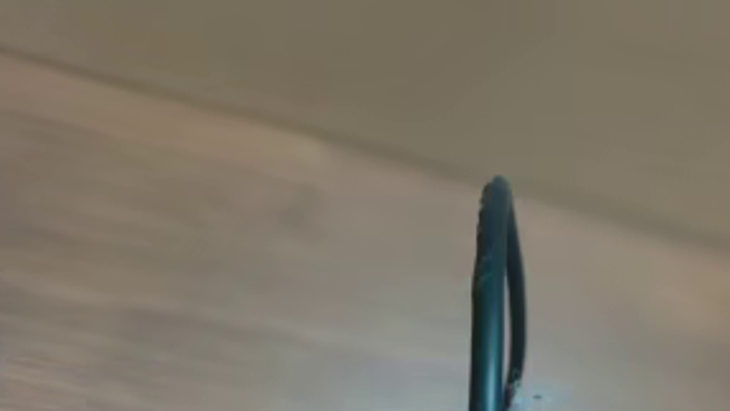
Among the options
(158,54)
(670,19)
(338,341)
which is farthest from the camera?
(158,54)

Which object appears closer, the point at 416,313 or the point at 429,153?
the point at 416,313

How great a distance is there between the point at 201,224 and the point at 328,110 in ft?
0.421

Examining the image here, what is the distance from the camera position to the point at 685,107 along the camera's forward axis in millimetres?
568

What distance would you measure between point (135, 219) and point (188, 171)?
5.3 cm

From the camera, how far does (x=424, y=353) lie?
60.3 centimetres

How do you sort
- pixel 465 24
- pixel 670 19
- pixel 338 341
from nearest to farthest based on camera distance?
pixel 670 19 < pixel 465 24 < pixel 338 341

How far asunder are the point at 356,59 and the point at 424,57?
0.051 m

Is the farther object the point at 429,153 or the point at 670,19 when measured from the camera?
the point at 429,153

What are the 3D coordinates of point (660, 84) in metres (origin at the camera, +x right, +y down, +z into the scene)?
(0.208, -0.085, 0.554)

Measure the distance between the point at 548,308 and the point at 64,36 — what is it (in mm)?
419

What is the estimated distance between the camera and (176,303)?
1.948ft

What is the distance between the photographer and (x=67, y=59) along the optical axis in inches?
26.31

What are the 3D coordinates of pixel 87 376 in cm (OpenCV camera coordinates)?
(-17.3, 10.8, 56.2)

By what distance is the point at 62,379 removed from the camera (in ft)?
1.834

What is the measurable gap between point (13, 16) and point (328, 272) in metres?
0.295

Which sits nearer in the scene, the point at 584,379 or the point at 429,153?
the point at 584,379

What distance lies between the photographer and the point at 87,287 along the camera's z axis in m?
0.589

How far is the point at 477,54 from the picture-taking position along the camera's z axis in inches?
22.36

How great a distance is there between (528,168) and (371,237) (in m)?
0.141

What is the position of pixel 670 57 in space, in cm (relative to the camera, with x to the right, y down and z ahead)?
(20.7, -10.1, 53.1)

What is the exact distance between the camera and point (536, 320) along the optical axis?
62.9 cm

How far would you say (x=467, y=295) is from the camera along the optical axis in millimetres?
630
